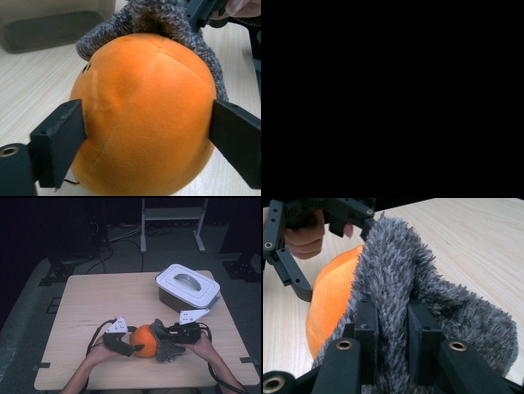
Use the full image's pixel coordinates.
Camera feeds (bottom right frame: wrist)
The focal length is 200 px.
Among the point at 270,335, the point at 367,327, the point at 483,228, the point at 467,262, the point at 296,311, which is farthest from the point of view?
the point at 483,228

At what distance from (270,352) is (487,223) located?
46.1 centimetres

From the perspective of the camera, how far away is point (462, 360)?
2.51 inches

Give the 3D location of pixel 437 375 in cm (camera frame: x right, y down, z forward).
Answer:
(1.5, 2.9, 7.4)

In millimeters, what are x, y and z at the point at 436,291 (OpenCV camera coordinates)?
(21, -2, 104)

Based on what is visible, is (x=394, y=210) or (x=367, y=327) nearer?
(x=367, y=327)

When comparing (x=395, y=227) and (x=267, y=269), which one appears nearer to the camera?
(x=395, y=227)

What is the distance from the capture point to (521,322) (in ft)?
0.836

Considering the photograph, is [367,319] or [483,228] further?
[483,228]

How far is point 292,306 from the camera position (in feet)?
0.937

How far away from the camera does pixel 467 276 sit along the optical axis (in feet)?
1.051

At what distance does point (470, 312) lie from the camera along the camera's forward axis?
10.8 centimetres

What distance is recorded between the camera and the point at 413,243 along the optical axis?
10.1cm

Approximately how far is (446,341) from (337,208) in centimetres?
16.6

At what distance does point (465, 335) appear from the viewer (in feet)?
0.344

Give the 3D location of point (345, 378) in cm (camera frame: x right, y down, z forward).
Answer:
(-1.3, 2.2, 5.2)

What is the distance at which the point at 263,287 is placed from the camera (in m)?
0.321

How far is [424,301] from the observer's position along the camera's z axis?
105 millimetres

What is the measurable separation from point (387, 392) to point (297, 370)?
0.172 meters

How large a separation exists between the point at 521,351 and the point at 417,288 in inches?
7.20

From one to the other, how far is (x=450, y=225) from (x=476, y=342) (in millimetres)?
394

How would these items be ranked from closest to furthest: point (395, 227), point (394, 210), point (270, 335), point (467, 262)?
point (395, 227), point (270, 335), point (467, 262), point (394, 210)

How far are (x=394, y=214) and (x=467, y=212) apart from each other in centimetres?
16.9
